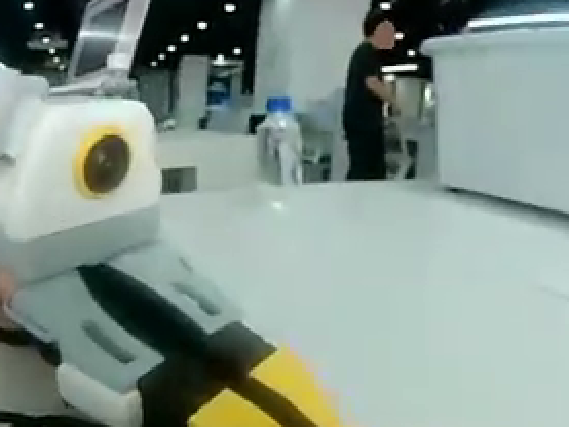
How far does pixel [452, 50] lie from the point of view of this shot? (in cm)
roughly 65.4 cm
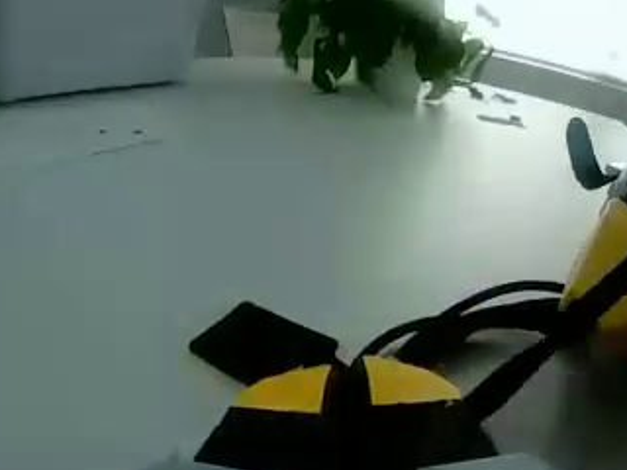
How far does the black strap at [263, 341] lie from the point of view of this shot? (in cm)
roughly 15.0 cm
